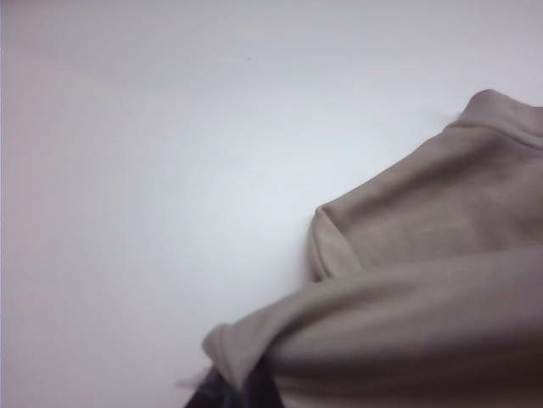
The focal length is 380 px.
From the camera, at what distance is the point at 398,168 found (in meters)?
0.196

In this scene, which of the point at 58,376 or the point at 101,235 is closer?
the point at 58,376

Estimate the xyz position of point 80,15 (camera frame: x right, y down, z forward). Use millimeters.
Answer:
(-125, -119, 243)

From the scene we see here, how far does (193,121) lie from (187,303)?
0.099m

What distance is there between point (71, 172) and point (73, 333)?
0.270ft

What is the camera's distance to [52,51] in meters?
0.233

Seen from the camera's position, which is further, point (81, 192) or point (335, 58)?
point (335, 58)

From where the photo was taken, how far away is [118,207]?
197 mm

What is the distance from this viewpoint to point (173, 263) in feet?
0.613

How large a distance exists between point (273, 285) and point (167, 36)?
0.542ft

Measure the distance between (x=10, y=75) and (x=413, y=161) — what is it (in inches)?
9.23

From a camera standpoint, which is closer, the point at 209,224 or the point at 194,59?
the point at 209,224

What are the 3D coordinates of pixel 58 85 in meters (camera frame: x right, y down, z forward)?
(-0.127, -0.069, 0.224)

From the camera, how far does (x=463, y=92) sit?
0.224 m

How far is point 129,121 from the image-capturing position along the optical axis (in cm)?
21.6

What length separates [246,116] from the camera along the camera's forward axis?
217 millimetres

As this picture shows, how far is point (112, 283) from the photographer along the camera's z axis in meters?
0.183

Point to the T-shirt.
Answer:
(424, 290)
